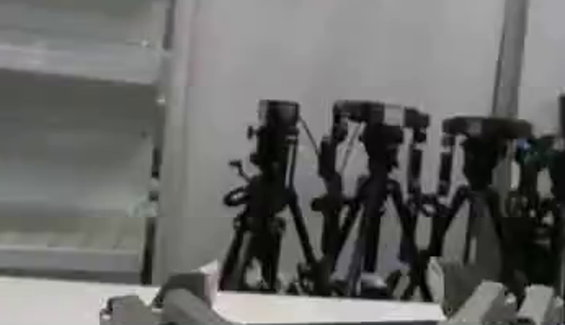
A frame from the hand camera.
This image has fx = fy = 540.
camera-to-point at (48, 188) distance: 1.39 meters.
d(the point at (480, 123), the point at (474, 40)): 0.61 meters.
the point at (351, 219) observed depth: 1.27 meters.
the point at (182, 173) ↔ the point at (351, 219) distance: 0.57 meters.
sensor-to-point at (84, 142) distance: 1.40 meters.
